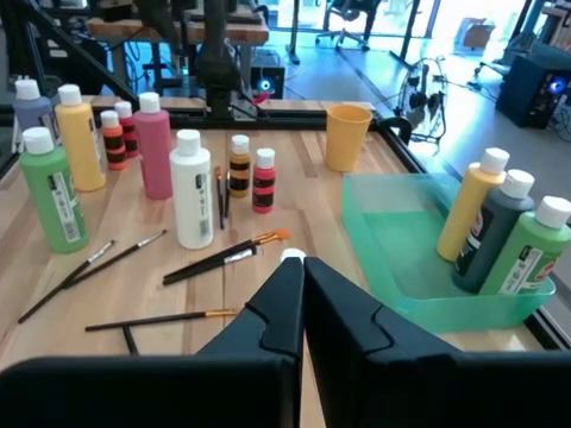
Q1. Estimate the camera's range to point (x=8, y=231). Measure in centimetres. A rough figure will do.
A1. 52

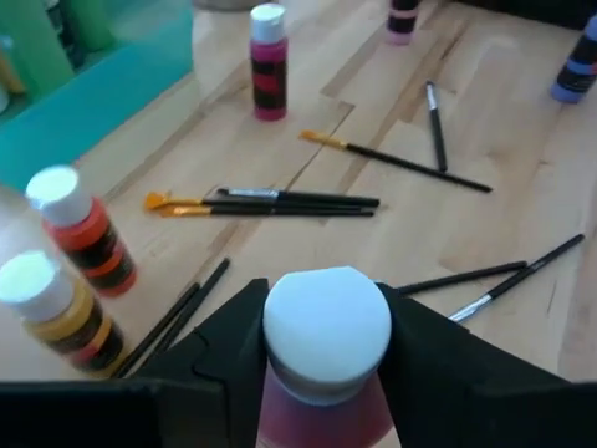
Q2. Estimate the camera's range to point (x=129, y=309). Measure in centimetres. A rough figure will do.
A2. 29

